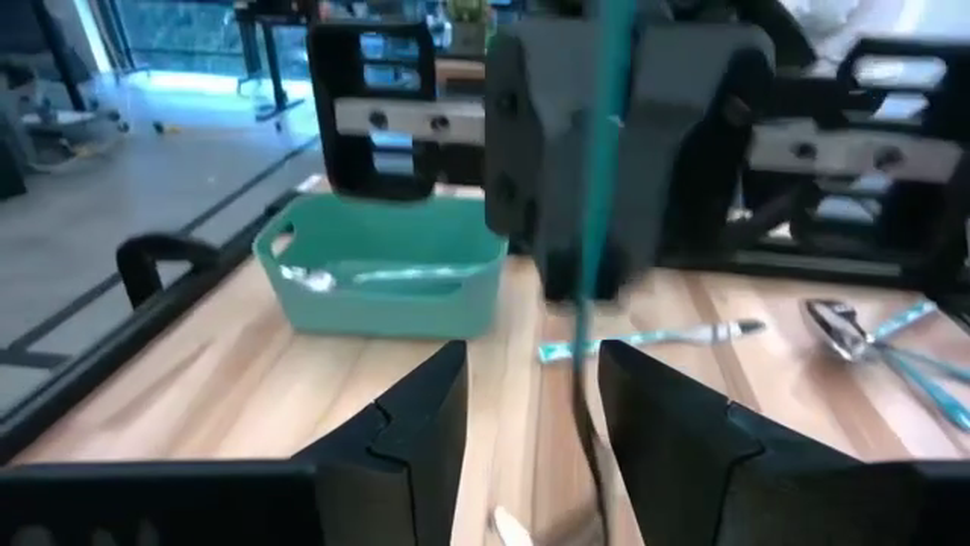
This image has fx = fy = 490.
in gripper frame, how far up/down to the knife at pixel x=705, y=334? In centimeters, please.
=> Down 14.1 centimeters.
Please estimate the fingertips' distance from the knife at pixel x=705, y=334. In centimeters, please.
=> About 37.4 centimeters.
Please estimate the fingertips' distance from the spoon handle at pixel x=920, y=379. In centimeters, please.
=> About 44.5 centimeters.
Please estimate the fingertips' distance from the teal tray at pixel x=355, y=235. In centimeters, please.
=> About 41.2 centimeters.
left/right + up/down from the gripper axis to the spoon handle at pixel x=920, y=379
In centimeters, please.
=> Right 33.7 centimeters and down 15.6 centimeters.
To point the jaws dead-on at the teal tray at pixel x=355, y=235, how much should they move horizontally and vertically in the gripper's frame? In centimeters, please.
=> Left 14.6 centimeters and down 7.3 centimeters.
